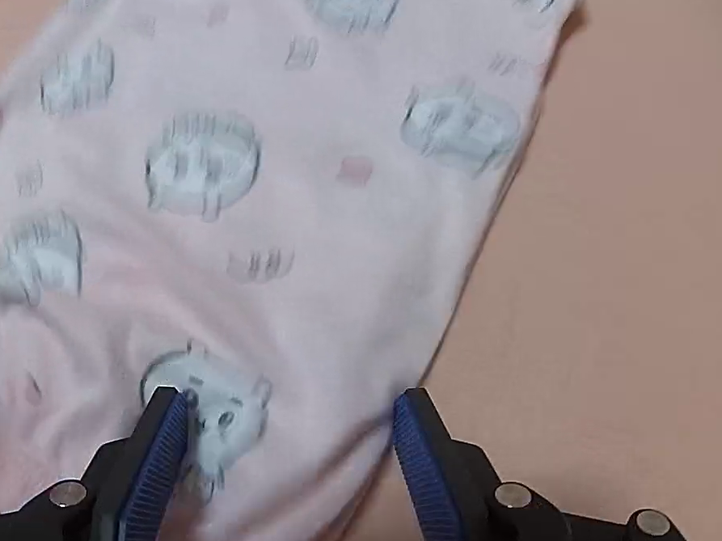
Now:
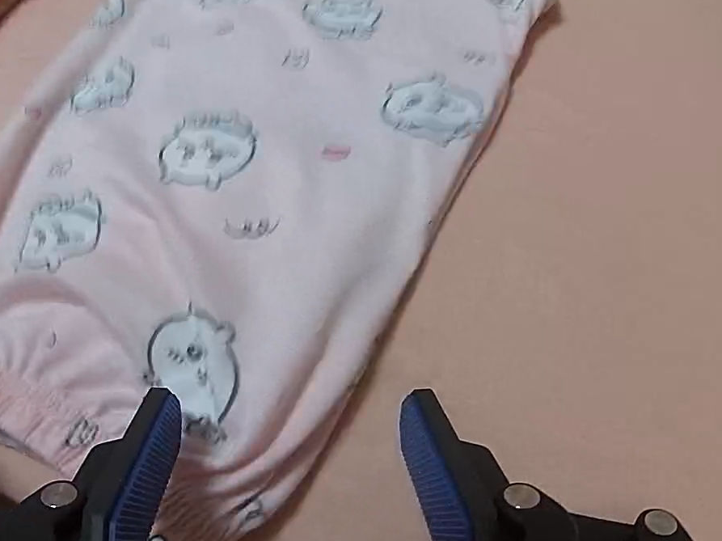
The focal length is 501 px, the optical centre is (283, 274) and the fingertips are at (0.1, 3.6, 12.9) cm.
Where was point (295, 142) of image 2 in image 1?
[306, 159]
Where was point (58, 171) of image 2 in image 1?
[29, 185]
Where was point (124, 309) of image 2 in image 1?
[115, 351]
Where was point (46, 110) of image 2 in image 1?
[14, 107]
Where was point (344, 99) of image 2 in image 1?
[359, 107]
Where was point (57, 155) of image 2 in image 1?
[26, 164]
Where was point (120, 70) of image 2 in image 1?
[99, 60]
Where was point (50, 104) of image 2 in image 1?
[19, 100]
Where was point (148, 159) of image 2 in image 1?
[134, 174]
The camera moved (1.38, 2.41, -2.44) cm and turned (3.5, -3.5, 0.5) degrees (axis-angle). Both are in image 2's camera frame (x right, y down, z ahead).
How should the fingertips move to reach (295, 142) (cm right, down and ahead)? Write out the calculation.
Same point in image 1: (306, 159)
Lens distortion: small
Without the rotation = (306, 159) rotated by (-3.5, 3.5, -0.5) degrees = (335, 190)
Shift in y = 190 - 142 = 48 px
Pixels from centre = 190 - 274 = -84 px
Depth = (focal length * move down - pixels from centre * move ahead) / shift = (501 * 2.41 - (-84) * (-2.44)) / 48 = (1207.41 - 204.96) / 48 = 1002.45 / 48 = 20.9 cm
Right of the camera = (x - centre x) * depth / focal length = (295 - 283) * 20.9 / 501 = 0.5 cm
Down from the camera = (y - centre y) * depth / focal length = (142 - 274) * 20.9 / 501 = -5.5 cm
Offset = (right, down, depth) - fingertips = (0.5, -5.5, 20.9) - (0.1, 3.6, 12.9) = (0.4, -9.1, 8.0) cm
Between the fingers? no
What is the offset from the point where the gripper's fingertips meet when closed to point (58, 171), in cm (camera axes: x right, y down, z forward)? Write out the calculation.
Same point in image 1: (29, 185)
Lens distortion: noticeable, but triangulation still works here
Without the rotation = (29, 185) rotated by (-3.5, 3.5, -0.5) degrees = (68, 220)
Shift in y = 220 - 171 = 49 px
Pixels from centre = 220 - 274 = -54 px
Depth = (focal length * move down - pixels from centre * move ahead) / shift = (501 * 2.41 - (-54) * (-2.44)) / 49 = (1207.41 - 131.76) / 49 = 1075.65 / 49 = 22.0 cm
Right of the camera: about -10.8 cm
Down from the camera: about -5.0 cm
Offset = (right, down, depth) - fingertips = (-10.8, -5.0, 22.0) - (0.1, 3.6, 12.9) = (-10.9, -8.6, 9.1) cm
Between the fingers? no
